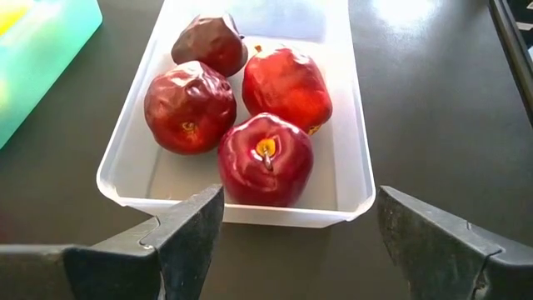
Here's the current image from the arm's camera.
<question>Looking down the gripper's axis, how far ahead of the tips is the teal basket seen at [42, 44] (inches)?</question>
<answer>7.3 inches in the pointing direction.</answer>
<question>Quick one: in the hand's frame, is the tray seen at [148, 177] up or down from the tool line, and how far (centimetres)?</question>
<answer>The gripper's vertical error to the tray seen at [148, 177], expressed in its own frame, is 4.8 centimetres down.</answer>
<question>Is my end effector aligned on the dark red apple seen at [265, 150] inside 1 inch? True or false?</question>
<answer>True</answer>
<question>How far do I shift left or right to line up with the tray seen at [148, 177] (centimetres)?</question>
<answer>That's 11.8 centimetres to the left.</answer>
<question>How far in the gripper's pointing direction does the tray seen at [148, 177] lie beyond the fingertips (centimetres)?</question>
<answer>Around 12.2 centimetres forward.</answer>
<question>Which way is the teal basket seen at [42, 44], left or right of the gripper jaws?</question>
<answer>Should be left.</answer>
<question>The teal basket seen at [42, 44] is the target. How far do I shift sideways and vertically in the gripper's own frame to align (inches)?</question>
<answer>It's 9.2 inches to the left and 2.6 inches up.</answer>
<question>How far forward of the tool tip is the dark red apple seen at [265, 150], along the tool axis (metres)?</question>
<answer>Roughly 0.072 metres ahead of the tips.</answer>
